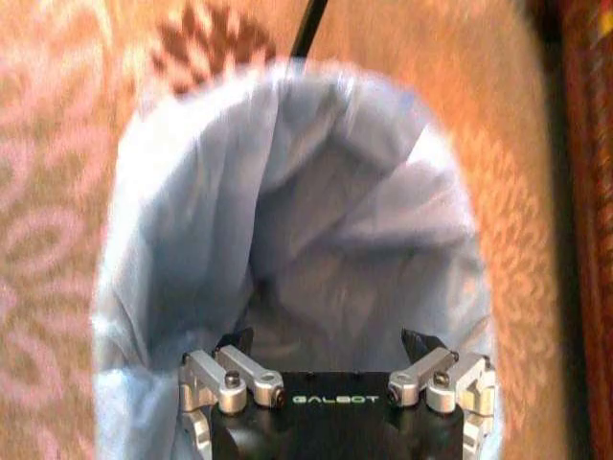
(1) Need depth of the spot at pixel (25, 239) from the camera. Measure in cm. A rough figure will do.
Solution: About 30cm.
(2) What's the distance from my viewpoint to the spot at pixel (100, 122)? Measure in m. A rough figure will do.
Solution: About 0.33m.
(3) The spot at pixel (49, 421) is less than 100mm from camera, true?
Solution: Nope.
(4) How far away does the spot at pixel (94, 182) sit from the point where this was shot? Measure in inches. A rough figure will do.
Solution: About 13in.
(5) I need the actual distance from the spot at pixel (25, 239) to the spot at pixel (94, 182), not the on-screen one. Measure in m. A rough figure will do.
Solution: About 0.07m.
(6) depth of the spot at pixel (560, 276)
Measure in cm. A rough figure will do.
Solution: About 68cm.
